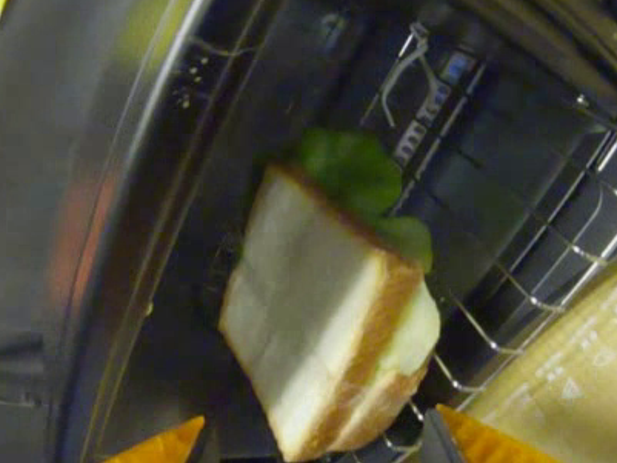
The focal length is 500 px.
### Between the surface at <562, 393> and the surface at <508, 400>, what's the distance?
roughly 29 mm

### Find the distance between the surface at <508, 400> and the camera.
roughly 206 mm

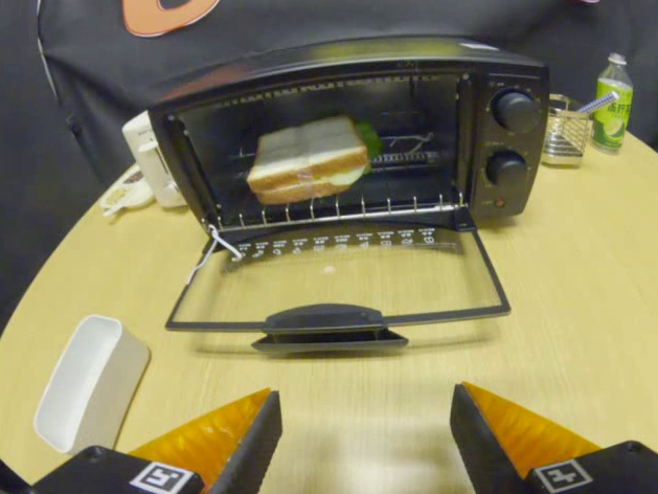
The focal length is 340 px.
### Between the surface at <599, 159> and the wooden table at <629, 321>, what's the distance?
roughly 357 mm

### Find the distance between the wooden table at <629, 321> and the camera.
roughly 194 mm

